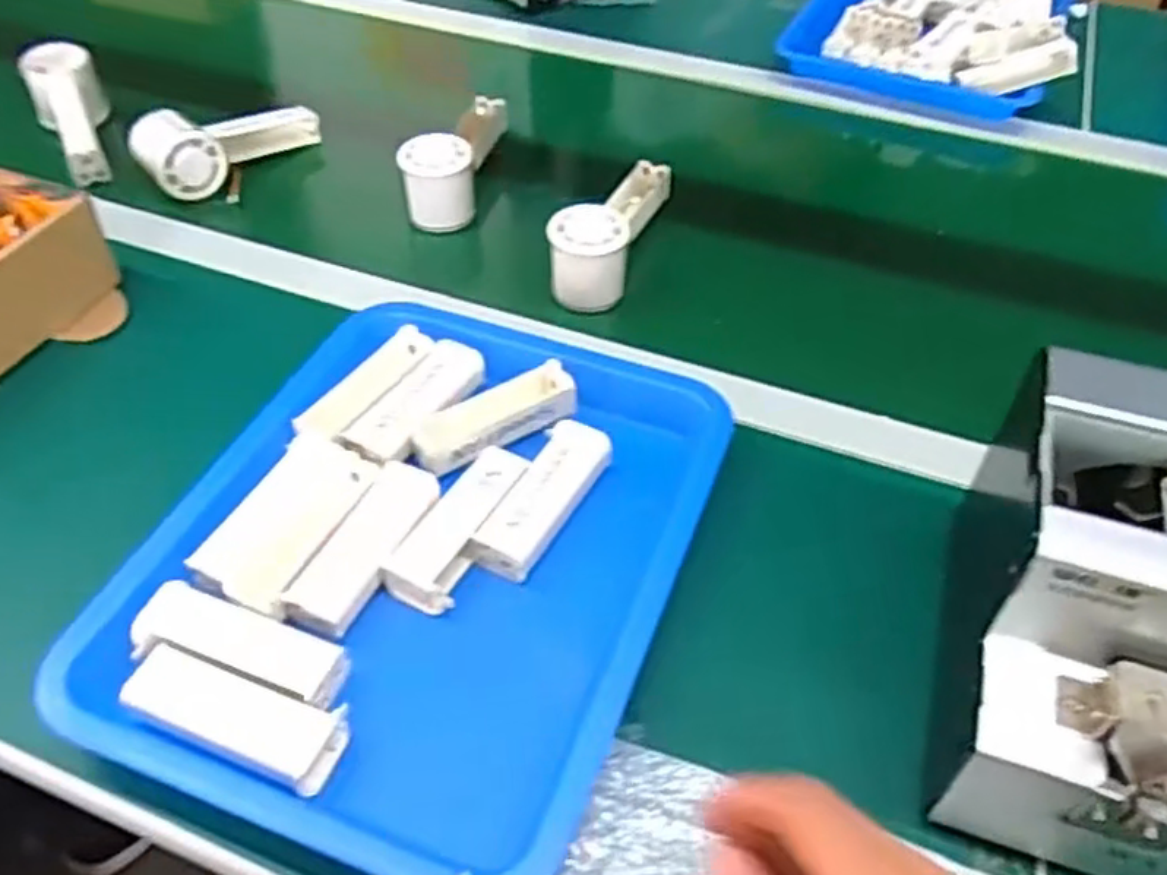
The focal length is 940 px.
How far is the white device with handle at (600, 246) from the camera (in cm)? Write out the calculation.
Opposite edges: (641, 159), (570, 311)
True size ≈ 12.7 cm
Apparent size = sqrt((641 - 570)^2 + (311 - 159)^2) = 168 px
Depth = focal length * true size / apparent size = 940 * 12.7 / 168 = 71.1 cm
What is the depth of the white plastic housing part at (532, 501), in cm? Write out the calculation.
Opposite edges: (593, 427), (489, 570)
True size ≈ 9.9 cm
Apparent size = sqrt((593 - 489)^2 + (570 - 427)^2) = 177 px
Depth = focal length * true size / apparent size = 940 * 9.9 / 177 = 52.6 cm
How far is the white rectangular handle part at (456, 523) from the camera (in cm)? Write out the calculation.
Opposite edges: (494, 446), (408, 605)
True size ≈ 10.0 cm
Apparent size = sqrt((494 - 408)^2 + (605 - 446)^2) = 181 px
Depth = focal length * true size / apparent size = 940 * 10.0 / 181 = 51.9 cm
